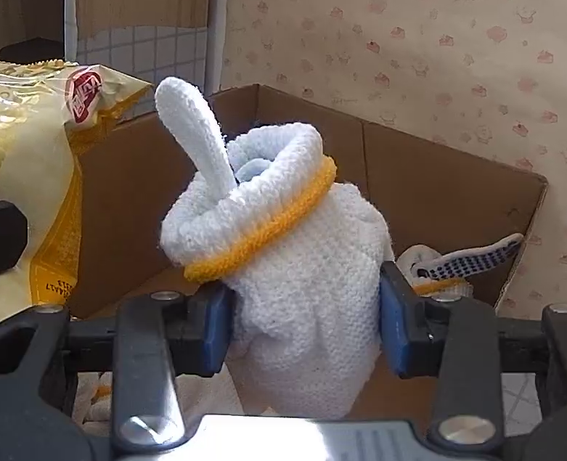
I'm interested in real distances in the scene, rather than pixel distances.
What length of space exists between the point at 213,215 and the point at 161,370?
48 mm

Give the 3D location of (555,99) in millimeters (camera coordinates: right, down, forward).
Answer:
(160, -73, 285)

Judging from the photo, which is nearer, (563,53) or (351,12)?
(563,53)

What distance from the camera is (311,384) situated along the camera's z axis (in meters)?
0.128

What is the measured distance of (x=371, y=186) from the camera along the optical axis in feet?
1.229

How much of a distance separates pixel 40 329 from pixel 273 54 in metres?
0.352

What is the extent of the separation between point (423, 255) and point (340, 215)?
0.740 ft

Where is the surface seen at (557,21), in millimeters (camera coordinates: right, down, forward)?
(156, -114, 263)

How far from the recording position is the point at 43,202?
0.144m

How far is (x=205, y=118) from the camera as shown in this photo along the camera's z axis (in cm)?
11.7

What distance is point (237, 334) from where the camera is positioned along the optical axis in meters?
0.124

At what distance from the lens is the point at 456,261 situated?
318 millimetres

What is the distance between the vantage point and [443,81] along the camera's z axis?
12.78 inches

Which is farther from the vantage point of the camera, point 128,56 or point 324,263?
point 128,56

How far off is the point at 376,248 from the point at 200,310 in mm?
48

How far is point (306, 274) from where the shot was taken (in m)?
0.122

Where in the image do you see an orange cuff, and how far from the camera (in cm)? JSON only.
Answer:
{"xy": [264, 236], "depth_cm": 11.8}

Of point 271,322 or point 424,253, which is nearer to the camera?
point 271,322
